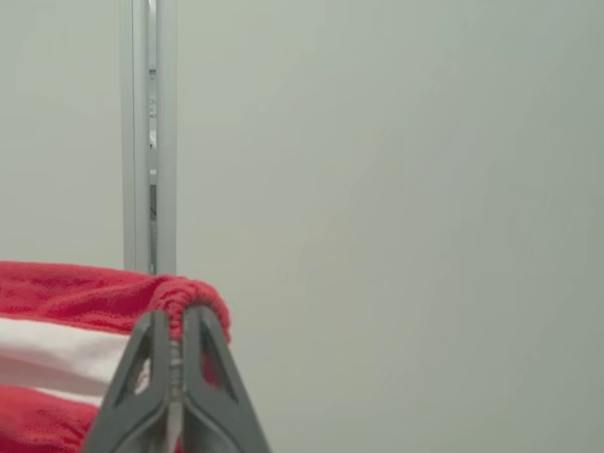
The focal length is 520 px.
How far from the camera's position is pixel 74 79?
792 millimetres

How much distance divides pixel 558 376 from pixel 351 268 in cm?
27.8

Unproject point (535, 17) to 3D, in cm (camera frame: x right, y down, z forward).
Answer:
(27.6, -25.2, 74.0)

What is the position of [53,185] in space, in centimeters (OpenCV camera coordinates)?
(-39.5, -7.1, 78.6)

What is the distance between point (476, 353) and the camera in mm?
721

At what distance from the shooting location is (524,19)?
0.741 m

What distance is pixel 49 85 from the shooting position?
79.4cm

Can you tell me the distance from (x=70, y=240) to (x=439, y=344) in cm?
55.8

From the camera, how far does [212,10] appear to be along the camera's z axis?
2.531 feet

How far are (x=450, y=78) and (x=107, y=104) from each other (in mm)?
481

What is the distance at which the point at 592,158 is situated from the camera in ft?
2.392

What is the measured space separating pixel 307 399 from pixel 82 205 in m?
0.451

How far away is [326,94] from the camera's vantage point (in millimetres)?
755

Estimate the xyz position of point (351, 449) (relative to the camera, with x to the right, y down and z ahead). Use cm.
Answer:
(6.7, 30.2, 71.7)

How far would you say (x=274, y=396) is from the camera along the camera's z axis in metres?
0.731

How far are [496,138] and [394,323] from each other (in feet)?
0.865

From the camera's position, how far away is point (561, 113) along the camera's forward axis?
2.405ft

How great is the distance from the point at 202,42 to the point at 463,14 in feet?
1.117
